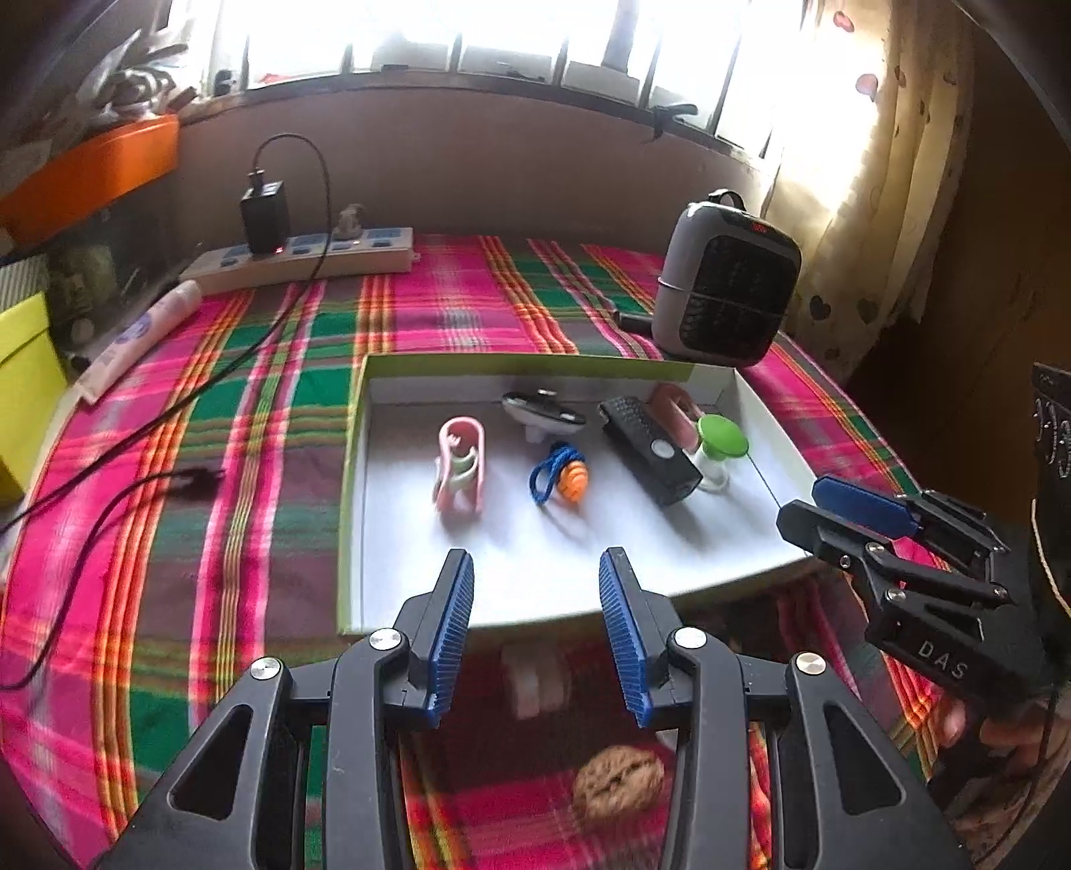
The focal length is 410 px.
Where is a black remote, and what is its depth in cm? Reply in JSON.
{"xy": [645, 450], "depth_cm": 20.6}
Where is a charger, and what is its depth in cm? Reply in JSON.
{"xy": [266, 219], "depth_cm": 27.9}
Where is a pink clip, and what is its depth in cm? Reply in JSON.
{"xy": [458, 472], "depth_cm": 18.6}
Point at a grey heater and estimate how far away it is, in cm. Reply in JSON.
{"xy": [727, 281], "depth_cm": 26.7}
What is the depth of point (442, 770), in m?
0.111
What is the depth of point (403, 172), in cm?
41.2
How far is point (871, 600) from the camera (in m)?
0.098
